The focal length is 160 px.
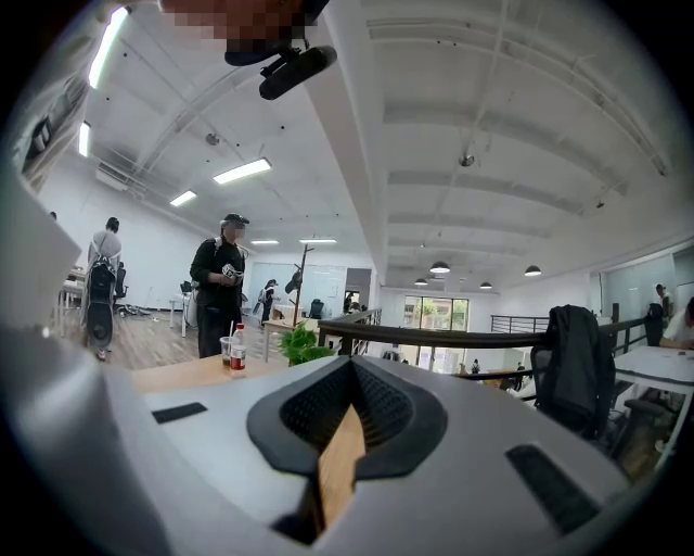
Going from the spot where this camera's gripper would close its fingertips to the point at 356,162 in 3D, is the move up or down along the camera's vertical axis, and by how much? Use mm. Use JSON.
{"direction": "up", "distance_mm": 858}

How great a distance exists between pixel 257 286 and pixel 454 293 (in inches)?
301.46

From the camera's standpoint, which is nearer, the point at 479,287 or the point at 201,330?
the point at 201,330

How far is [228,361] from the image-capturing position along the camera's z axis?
1.918ft

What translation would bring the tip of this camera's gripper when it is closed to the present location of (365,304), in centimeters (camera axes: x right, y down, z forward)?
(54.3, 87.9, 526.2)

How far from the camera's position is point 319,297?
17.965 feet

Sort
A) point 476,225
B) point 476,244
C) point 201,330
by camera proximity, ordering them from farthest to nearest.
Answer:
point 476,244, point 476,225, point 201,330

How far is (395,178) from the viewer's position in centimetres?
284.4

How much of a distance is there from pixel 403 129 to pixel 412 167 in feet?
2.635

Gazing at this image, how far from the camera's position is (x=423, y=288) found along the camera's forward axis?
6190 mm

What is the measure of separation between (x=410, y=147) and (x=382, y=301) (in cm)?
514.3

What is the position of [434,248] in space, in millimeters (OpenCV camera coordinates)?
(2774, -929, 5018)

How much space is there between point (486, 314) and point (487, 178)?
5561mm

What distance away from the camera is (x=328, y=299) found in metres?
5.441

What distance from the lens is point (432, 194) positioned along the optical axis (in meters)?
3.080

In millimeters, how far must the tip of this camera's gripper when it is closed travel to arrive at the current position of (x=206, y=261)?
1500

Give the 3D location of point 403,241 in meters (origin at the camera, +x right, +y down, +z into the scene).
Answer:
(1.766, -1.136, 5.159)

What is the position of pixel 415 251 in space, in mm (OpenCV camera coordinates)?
(2374, -900, 5641)

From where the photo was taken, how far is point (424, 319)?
5917 millimetres

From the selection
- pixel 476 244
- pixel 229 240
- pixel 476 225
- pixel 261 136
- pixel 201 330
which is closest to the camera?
pixel 201 330

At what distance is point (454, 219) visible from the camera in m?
3.737

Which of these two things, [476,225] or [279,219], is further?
[279,219]

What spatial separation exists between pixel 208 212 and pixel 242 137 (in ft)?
12.876

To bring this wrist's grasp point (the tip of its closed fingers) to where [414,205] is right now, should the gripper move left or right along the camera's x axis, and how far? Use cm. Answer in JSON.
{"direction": "right", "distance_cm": 153.2}

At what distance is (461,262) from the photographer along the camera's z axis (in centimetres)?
562.6

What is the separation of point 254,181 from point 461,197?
15.270 ft

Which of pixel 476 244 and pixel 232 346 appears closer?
pixel 232 346
